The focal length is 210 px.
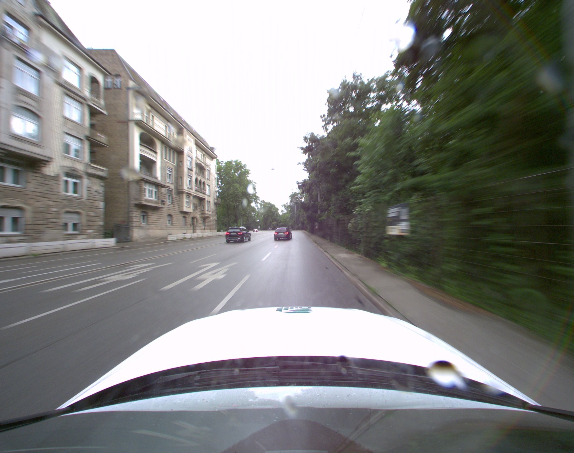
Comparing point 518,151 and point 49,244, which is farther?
point 49,244

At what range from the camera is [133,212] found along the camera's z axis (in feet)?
85.1

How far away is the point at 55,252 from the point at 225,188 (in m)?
51.3

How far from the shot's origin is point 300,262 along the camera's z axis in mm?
8890

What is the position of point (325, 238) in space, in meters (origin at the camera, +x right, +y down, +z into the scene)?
(3.54, 1.38, 22.03)

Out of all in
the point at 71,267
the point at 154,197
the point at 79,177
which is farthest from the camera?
the point at 154,197

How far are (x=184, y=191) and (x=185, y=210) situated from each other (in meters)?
3.23

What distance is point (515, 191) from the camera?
3108 millimetres

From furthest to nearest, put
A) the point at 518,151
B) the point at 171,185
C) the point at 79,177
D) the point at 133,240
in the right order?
the point at 171,185, the point at 133,240, the point at 79,177, the point at 518,151

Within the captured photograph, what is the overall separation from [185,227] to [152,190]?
1097 centimetres

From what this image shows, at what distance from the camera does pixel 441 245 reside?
14.1ft

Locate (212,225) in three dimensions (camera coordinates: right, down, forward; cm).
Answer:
(-1825, 5, 5022)

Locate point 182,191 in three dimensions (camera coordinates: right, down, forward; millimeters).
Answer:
(-18103, -5514, 35753)

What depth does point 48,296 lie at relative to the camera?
4.93 m

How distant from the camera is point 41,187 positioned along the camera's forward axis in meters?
16.7

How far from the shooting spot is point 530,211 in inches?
119

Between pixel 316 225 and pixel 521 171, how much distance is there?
27.8 metres

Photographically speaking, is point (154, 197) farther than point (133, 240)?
Yes

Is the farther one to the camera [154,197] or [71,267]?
[154,197]

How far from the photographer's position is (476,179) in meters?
3.51

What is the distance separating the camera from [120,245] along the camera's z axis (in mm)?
21810

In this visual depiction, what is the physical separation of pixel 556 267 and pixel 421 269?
2.93 meters

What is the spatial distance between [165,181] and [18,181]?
17145 millimetres
